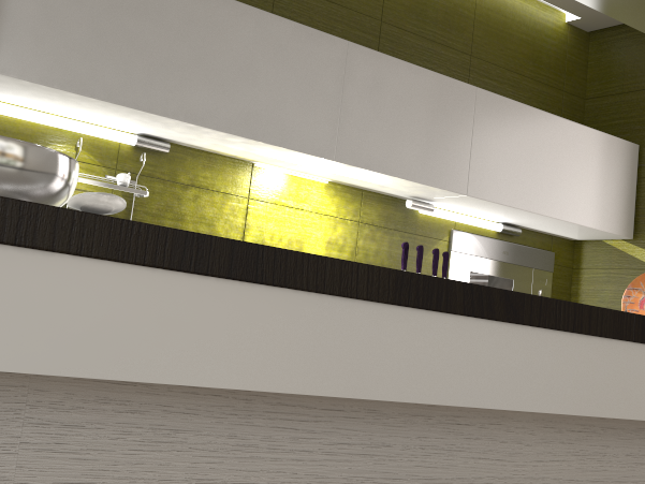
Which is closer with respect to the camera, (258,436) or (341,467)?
(258,436)

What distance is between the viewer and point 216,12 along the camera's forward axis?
2975 mm

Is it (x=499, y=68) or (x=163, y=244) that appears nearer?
(x=163, y=244)

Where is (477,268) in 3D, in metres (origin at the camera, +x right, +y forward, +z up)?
(0.67, 4.11, -0.11)

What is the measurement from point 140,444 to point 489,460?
29.3 inches

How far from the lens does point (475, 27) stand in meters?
4.16

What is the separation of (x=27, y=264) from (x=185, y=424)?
452 millimetres

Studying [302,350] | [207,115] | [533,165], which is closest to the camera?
[302,350]

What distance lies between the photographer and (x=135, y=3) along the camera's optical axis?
2807 mm

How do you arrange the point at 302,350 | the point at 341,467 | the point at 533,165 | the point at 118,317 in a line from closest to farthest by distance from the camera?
the point at 118,317, the point at 302,350, the point at 341,467, the point at 533,165

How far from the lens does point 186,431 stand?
145cm

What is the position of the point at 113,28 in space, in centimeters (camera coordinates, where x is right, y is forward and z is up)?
(-61, 276, 63)

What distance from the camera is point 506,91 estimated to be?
14.0ft

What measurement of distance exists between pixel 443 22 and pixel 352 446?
9.07 ft

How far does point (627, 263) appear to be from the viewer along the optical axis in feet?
14.0

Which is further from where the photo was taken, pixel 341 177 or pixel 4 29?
pixel 341 177

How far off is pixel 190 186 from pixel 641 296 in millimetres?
1521

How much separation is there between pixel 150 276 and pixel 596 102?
12.3ft

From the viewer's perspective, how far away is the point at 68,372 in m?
1.13

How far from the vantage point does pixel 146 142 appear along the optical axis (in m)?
3.15

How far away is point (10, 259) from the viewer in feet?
3.57

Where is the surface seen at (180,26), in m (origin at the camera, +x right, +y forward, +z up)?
(-0.44, 2.90, 0.66)

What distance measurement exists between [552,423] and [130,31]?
65.4 inches
